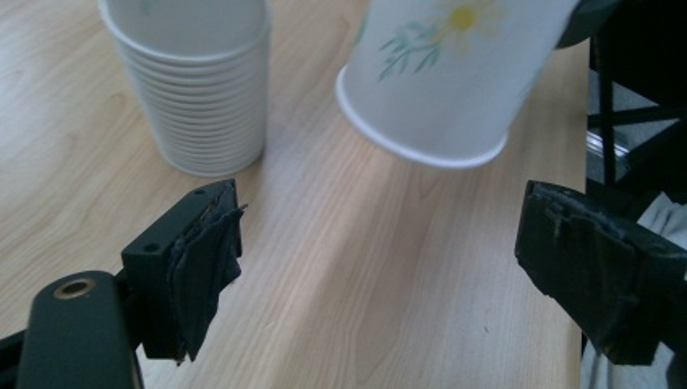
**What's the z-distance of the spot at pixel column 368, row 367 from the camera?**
Approximately 19.1 cm

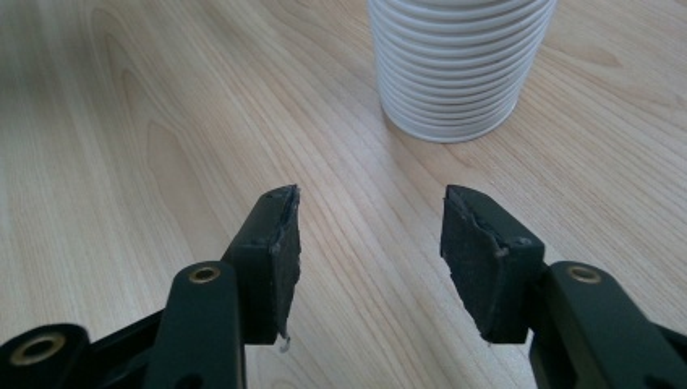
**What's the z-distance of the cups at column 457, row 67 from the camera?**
Approximately 13.2 cm

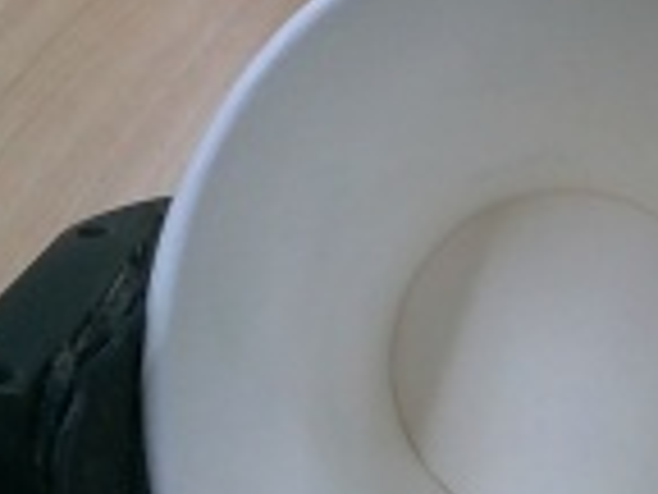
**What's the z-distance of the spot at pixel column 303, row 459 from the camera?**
Approximately 10.1 cm

